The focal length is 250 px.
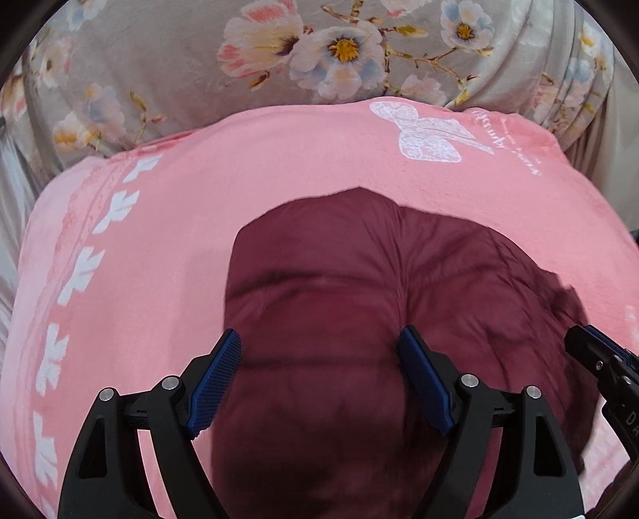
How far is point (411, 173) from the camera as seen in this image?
30.4cm

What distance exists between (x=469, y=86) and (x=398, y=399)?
0.69 m

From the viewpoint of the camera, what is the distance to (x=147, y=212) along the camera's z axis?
0.32 m

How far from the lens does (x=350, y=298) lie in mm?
126

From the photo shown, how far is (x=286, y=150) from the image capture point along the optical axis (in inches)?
14.08

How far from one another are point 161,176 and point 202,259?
0.28 metres

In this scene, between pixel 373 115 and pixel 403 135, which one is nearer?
pixel 403 135

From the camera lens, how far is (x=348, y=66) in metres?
0.40

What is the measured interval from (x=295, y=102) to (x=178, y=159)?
29.2cm

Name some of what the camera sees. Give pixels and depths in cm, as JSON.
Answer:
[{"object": "grey floral bedspread", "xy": [200, 80], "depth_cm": 36.0}, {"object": "pink fleece blanket", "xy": [180, 248], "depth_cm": 26.3}]

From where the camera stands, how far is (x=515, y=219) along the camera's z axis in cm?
23.6

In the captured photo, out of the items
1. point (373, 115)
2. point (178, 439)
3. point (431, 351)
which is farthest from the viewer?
point (373, 115)

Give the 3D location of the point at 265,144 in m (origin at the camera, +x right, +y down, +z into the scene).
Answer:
(-0.095, -0.209, 0.376)

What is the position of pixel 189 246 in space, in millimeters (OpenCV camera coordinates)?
(-156, -24, 262)

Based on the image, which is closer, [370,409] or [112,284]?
[370,409]

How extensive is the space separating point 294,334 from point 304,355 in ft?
0.04

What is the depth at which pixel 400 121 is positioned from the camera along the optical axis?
42.5 centimetres

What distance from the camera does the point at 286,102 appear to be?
47.4 centimetres
